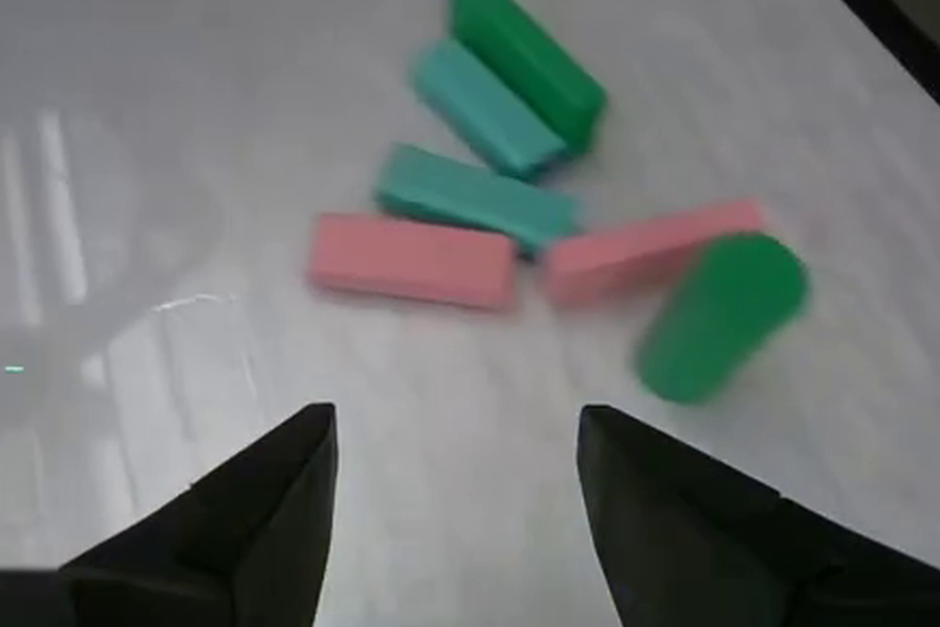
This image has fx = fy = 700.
Suppose the green cylinder at 715,314 leans over sideways onto the green bar. Which side of the green cylinder at 715,314 should be propped, right or left, camera's view?
Left
If this photo were rotated 90 degrees clockwise, would the green bar end up above or below the green cylinder at 715,314?
Above
Measuring distance in pixels from the image's bottom edge, which of the green bar or the green cylinder at 715,314 is farther?
The green bar
